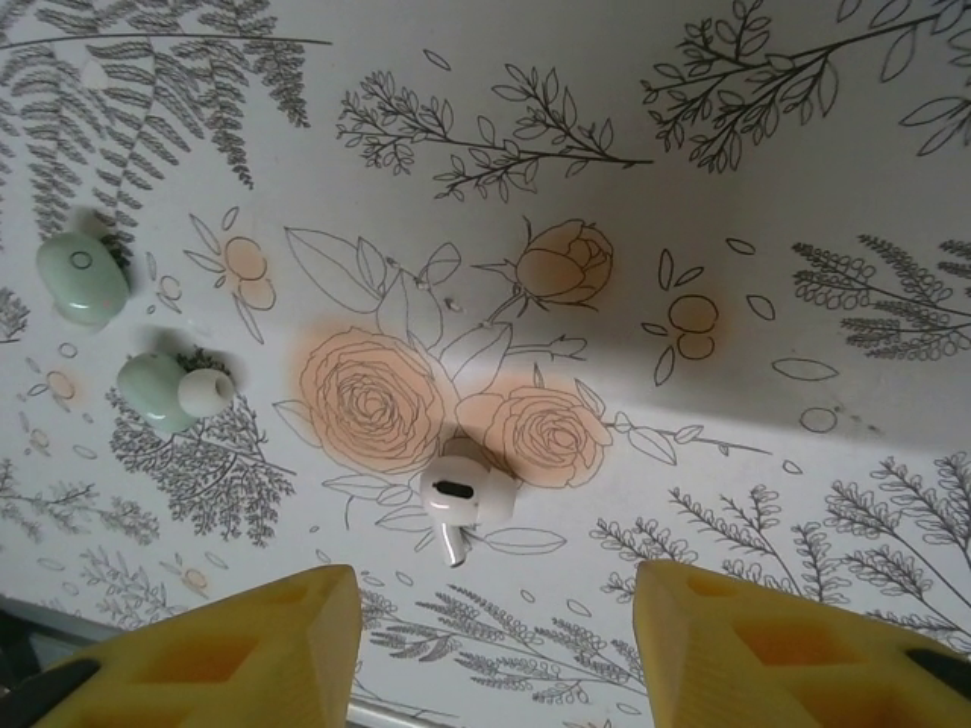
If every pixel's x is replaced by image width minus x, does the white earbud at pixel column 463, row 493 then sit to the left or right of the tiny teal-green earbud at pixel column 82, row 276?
Left
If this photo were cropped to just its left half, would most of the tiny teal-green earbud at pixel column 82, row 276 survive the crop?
Yes
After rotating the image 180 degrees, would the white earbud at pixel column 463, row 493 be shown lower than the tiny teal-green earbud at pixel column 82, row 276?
No
